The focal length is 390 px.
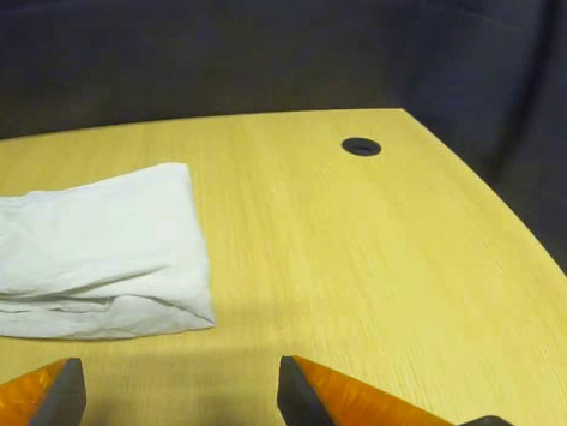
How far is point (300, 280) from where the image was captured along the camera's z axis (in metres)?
0.349

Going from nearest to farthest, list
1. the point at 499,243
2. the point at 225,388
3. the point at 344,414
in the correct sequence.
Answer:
1. the point at 344,414
2. the point at 225,388
3. the point at 499,243

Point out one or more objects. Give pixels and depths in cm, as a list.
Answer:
- soft white cotton trousers (58, 263): 27.5 cm
- light wooden counter (392, 263): 37.1 cm

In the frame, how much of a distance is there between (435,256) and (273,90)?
0.386 m

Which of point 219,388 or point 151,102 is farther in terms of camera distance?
point 151,102

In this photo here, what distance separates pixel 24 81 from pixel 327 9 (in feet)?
1.600

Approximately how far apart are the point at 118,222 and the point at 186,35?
33.3 centimetres

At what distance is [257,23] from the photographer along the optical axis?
19.30 inches

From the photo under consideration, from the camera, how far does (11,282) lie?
0.254 meters

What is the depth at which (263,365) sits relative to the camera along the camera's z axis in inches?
10.70

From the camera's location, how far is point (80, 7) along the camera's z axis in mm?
415

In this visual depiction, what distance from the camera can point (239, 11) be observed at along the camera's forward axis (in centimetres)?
46.8

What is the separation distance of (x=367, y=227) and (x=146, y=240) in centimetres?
23.3

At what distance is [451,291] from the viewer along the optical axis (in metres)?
0.341

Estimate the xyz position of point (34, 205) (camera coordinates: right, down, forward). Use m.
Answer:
(-0.256, -0.007, 0.338)

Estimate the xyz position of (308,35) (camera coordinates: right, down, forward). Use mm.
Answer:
(54, -299, 528)

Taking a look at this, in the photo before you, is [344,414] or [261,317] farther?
[261,317]

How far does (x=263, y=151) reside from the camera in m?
0.543
